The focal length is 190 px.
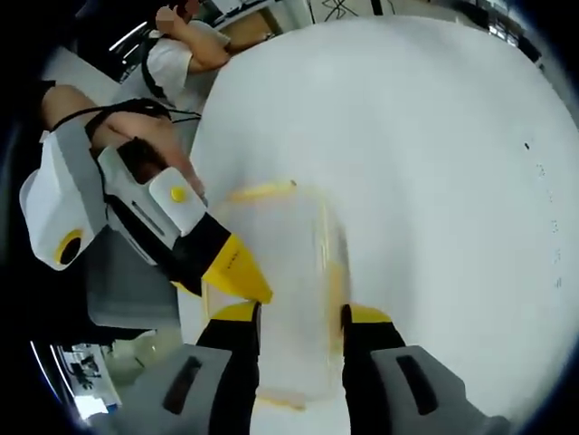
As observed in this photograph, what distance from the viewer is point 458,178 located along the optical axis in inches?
5.84

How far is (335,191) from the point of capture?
0.651 feet

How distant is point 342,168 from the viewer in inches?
7.92

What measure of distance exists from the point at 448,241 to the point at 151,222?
23.0 cm

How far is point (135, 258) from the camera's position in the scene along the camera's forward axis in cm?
24.0

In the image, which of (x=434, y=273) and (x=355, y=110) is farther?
(x=355, y=110)

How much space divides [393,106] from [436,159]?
3.54 inches

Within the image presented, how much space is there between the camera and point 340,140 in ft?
0.69

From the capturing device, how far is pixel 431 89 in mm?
175

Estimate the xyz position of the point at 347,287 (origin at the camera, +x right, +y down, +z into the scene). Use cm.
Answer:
(4.9, 6.4, 17.2)

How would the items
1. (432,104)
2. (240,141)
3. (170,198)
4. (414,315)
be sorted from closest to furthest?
(170,198) → (414,315) → (432,104) → (240,141)

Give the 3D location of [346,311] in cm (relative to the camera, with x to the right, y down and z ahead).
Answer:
(2.8, 5.1, 9.8)

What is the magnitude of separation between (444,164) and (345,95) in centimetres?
16.1

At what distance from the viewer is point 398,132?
184 millimetres

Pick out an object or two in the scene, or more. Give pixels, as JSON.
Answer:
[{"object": "person", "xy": [181, 54]}, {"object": "container", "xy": [294, 272]}]

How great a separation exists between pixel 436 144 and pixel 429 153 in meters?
0.02

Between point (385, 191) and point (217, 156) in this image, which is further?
point (217, 156)

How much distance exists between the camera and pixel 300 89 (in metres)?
0.25
